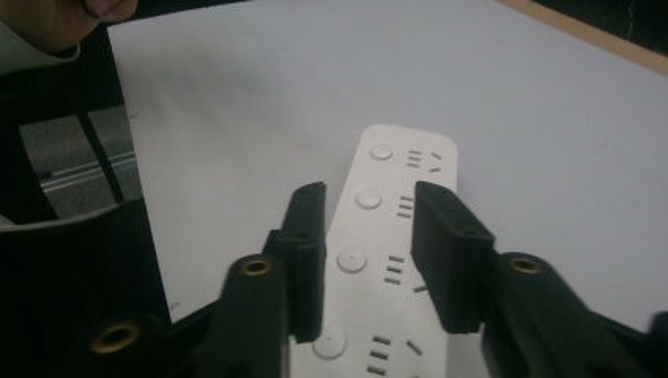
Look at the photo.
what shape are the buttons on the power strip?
round, like flat discs
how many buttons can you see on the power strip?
four buttons
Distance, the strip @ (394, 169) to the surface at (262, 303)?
Approximately 17 centimeters.
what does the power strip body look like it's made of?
It looks like it's made of plastic.
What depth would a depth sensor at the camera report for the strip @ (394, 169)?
Approximately 22 centimeters.
